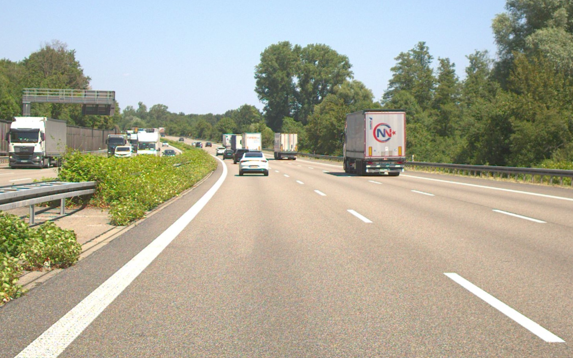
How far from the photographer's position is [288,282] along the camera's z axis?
15.5 m

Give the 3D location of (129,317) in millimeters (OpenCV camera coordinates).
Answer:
(-1424, 1244, 12210)

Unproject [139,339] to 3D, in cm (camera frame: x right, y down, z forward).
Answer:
(-118, 128, 1075)

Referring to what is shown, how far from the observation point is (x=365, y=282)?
51.3 feet

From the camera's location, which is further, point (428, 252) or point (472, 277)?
point (428, 252)

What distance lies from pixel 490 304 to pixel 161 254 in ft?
23.7

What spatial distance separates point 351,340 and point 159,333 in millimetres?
1610

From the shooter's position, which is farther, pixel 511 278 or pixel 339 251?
pixel 339 251

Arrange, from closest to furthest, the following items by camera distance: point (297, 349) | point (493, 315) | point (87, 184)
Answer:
point (297, 349), point (493, 315), point (87, 184)

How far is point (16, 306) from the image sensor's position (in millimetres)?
13009

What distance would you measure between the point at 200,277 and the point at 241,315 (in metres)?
3.55

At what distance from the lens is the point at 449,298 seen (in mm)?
14015

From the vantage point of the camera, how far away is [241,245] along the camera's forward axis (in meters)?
21.4

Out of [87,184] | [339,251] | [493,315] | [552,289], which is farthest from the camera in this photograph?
[87,184]

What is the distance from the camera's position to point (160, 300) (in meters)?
13.7

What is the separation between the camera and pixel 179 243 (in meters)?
21.7

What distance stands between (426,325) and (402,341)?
105 cm

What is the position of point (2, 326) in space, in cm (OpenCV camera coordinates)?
(-244, 126, 1156)

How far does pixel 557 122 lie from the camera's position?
79.9 meters

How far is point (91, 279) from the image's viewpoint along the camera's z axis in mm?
15680

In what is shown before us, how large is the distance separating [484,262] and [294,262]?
261cm

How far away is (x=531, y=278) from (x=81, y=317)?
624cm

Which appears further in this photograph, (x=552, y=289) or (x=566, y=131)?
(x=566, y=131)
